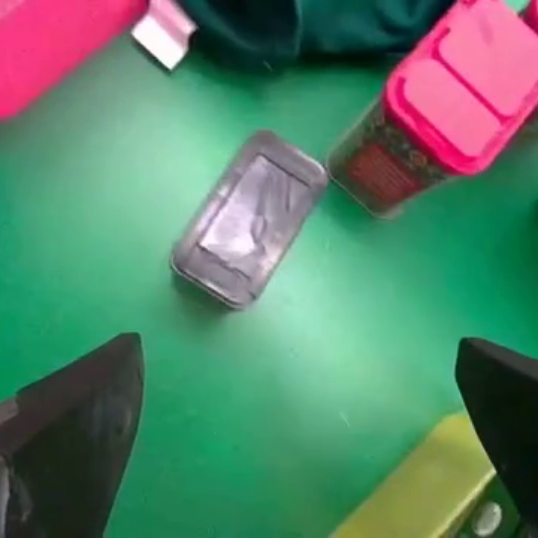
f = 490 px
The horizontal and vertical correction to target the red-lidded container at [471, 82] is seven centimetres right and six centimetres up.
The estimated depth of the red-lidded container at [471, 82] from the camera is eighteen centimetres.
